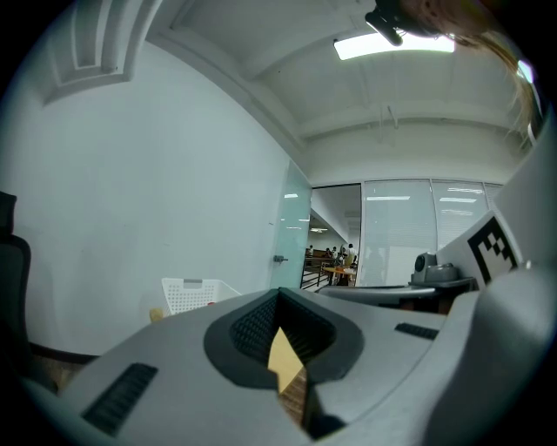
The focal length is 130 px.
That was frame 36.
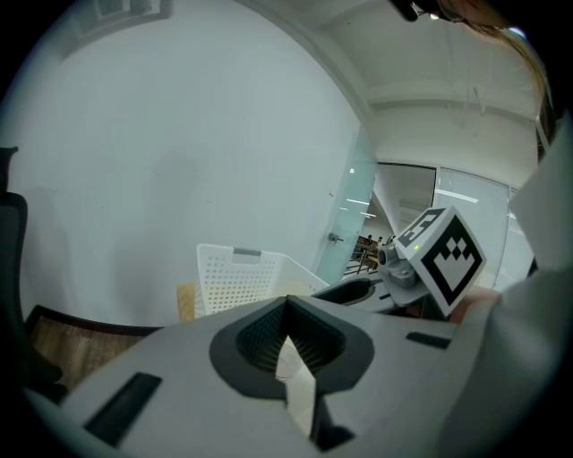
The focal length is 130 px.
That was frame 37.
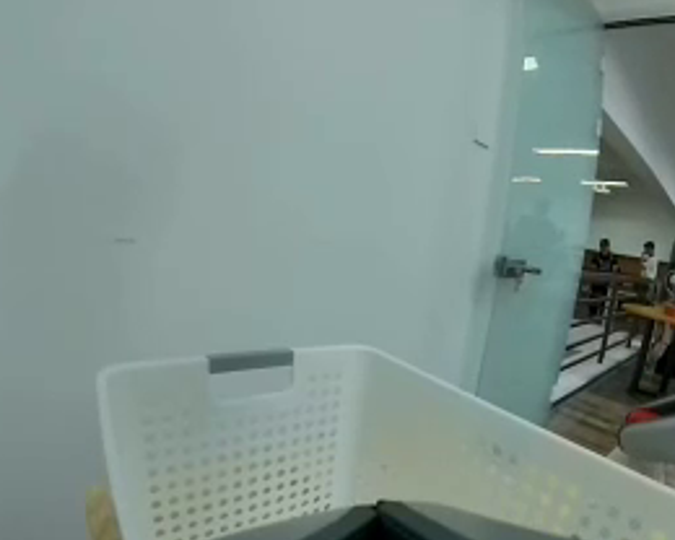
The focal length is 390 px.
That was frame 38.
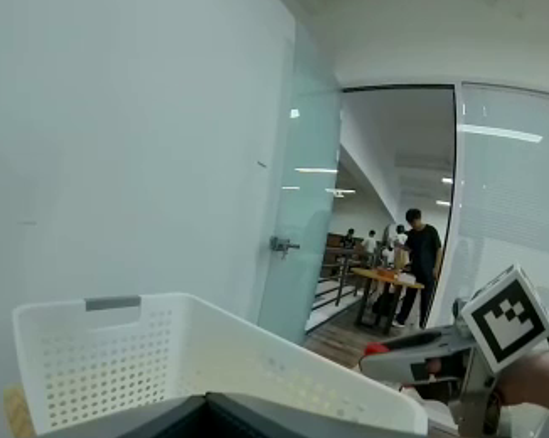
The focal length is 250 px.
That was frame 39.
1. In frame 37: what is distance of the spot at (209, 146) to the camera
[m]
0.55 metres
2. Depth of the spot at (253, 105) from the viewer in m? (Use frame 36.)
1.40 metres
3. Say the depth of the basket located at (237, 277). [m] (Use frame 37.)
0.33 metres
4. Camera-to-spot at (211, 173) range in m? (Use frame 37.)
0.61 metres
